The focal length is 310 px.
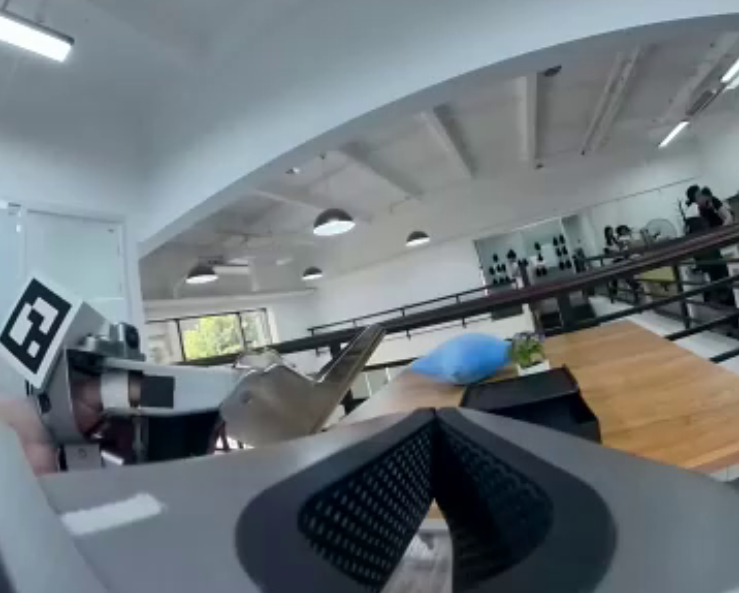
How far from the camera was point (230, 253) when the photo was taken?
247.26 inches

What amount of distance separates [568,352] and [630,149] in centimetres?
592.6

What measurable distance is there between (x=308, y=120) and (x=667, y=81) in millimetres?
5266

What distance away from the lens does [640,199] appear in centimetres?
410.5

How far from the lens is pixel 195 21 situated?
70.42 inches

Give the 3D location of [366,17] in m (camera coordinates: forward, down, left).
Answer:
(1.543, -1.727, 0.111)

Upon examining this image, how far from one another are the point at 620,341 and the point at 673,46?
446.9cm

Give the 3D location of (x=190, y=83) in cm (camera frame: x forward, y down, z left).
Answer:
(225.9, -173.9, 163.1)

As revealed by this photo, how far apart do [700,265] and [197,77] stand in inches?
179.79

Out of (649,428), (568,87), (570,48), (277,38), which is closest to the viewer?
(649,428)

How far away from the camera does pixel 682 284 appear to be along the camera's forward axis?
6.263 feet

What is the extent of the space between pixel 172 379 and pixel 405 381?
42.86 inches

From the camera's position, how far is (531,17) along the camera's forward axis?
110.8cm

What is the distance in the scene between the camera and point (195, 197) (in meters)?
2.377

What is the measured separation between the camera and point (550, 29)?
107.3 cm

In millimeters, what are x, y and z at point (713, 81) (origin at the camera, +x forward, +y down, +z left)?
(2111, -3067, -4802)

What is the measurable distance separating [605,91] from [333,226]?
457.3cm

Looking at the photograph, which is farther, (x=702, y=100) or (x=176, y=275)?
(x=176, y=275)

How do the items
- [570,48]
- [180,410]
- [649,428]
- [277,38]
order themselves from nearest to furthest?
[180,410]
[649,428]
[570,48]
[277,38]

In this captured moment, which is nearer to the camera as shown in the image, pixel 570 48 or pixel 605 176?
pixel 570 48

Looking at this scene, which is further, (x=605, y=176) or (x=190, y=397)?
(x=605, y=176)

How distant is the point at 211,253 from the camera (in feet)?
20.500

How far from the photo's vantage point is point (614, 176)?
14.079ft
